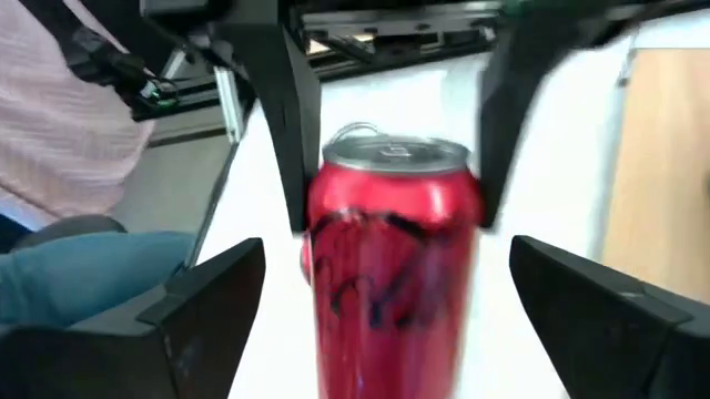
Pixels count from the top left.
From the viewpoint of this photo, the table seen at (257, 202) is 503 millimetres away.
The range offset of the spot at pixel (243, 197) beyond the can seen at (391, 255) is 399 millimetres.
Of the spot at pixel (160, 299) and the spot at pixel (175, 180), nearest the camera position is the spot at pixel (160, 299).
